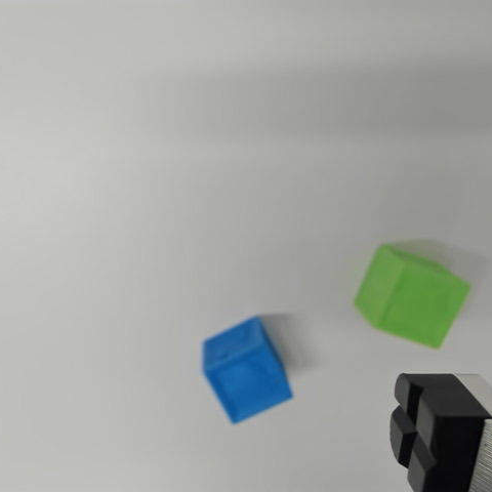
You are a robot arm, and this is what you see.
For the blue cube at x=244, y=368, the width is six centimetres.
